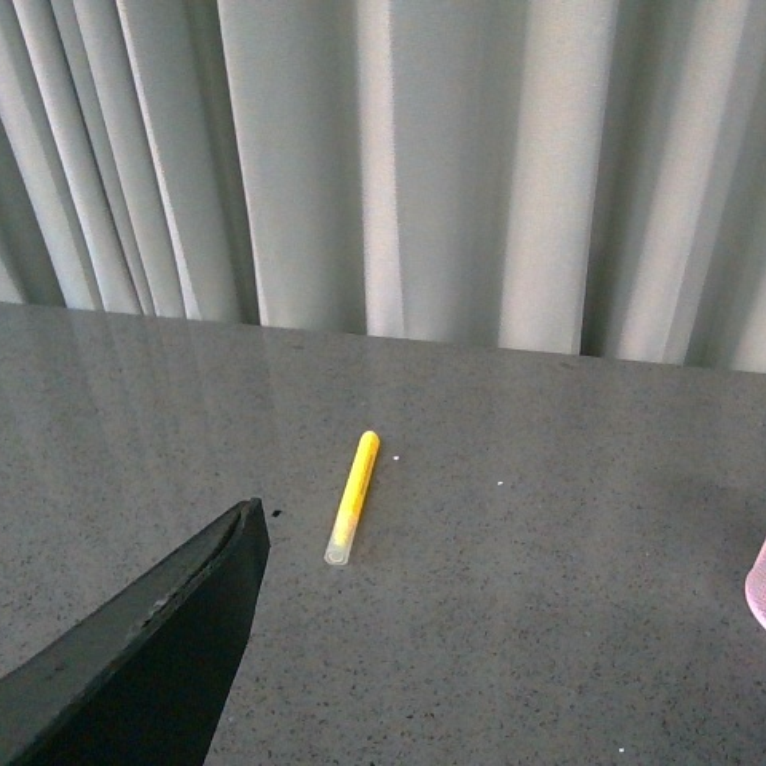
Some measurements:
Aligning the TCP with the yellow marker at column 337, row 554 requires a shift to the left.
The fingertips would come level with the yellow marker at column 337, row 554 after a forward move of 234 millimeters.
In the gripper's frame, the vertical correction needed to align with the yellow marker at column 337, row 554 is 234 millimeters down.
